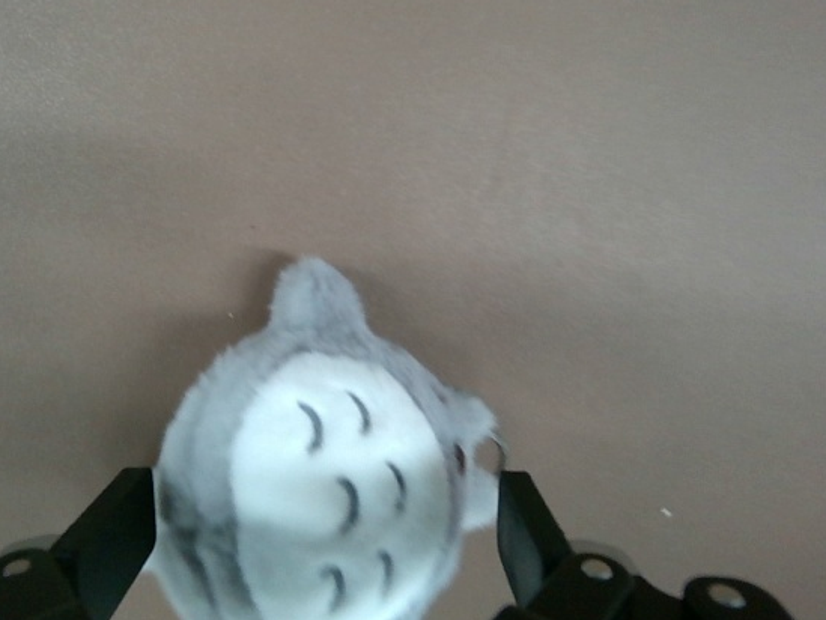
### Figure out the distance from the fingertips to the small plush toy near (322, 486). Use a full sentence.
The gap between the jaw tips and the small plush toy near (322, 486) is about 3.3 cm.

